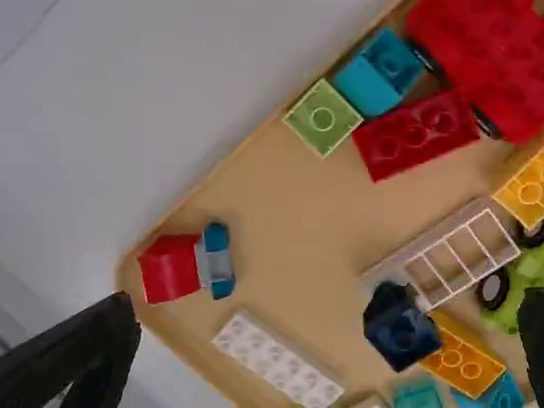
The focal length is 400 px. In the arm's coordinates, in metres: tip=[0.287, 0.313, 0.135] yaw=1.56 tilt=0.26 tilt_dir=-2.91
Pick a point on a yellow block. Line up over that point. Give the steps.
Yellow block: at (543, 180)
Spot straight below the gripper: (345, 170)
Gap right in the image ≈ 0.112 m
Gap up in the image ≈ -0.001 m
Image right, in the arm's axes = (cos(yaw), sin(yaw)) = (cos(1.56), sin(1.56)) = (0.011, 1.000)
Image up, in the arm's axes = (-sin(yaw), cos(yaw)) = (-1.000, 0.011)
Move = gap right * image right + gap up * image up = 0.112 * (0.011, 1.000) + (-0.001) * (-1.000, 0.011) = (0.002, 0.112) m
Target = tip + move = (0.287, 0.313) + (0.002, 0.112) = (0.289, 0.425) m
Length of the move = sqrt(0.002^2 + 0.112^2) = 0.112 m
Lined up already (within 0.02 m)? 0.112 >= 0.02, so no
